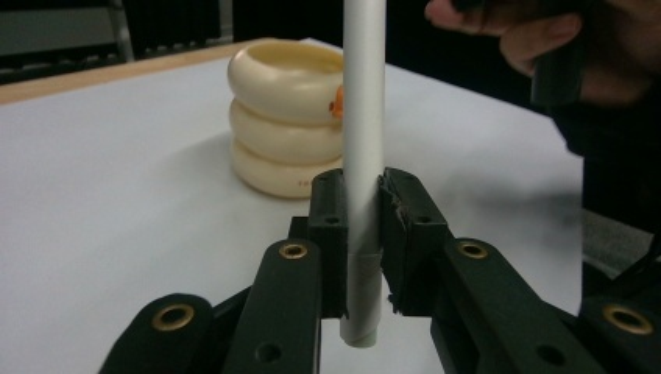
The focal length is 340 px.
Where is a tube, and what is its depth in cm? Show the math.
Pixel: (364, 141)
Edge pixels: (343, 173), (382, 173)
Span in the image = 382 - 343 = 39 px
Real span: about 1.0 cm
Distance from the camera = focal length * real span / span in the image = 340 * 1.0 / 39 = 8.7 cm
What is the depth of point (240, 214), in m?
0.25
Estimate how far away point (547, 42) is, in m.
0.19
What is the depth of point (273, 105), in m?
0.22
